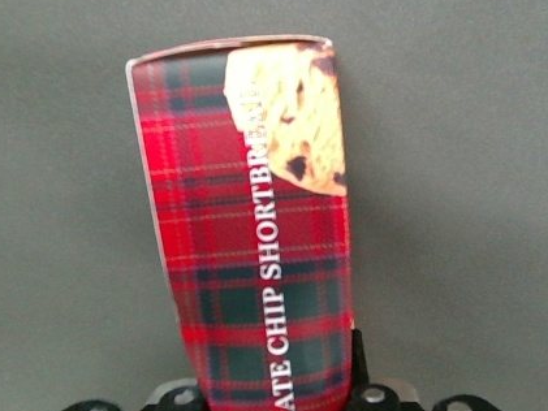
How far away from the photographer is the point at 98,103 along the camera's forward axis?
181 mm

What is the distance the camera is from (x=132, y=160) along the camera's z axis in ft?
0.608

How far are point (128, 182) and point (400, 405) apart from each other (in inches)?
4.81

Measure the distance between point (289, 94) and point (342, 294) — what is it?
0.145 feet

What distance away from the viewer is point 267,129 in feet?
0.316

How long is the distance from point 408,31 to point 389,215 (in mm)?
65

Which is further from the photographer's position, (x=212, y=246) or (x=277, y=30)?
(x=277, y=30)

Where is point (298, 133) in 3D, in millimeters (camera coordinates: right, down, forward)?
(5, -14, 97)

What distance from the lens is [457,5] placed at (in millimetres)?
161

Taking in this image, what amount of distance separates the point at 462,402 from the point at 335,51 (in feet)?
0.379

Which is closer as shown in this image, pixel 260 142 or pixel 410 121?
pixel 260 142

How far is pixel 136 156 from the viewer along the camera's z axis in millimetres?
185

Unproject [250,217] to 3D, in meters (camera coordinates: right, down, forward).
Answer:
(-0.004, 0.002, 0.102)

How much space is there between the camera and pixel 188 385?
4.98 inches

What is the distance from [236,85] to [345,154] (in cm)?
9.0

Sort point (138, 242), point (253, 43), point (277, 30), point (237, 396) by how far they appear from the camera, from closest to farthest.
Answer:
1. point (253, 43)
2. point (237, 396)
3. point (277, 30)
4. point (138, 242)

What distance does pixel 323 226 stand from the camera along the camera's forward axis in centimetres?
10.2

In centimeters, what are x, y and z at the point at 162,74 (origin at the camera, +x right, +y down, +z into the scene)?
(-2.1, -2.4, 9.6)

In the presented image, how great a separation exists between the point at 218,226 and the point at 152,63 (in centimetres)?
3.4

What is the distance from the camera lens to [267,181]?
99 mm

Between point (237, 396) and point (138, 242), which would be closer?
point (237, 396)

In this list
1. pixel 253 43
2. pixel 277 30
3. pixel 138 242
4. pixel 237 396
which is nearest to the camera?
pixel 253 43

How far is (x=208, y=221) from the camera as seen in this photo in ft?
0.337
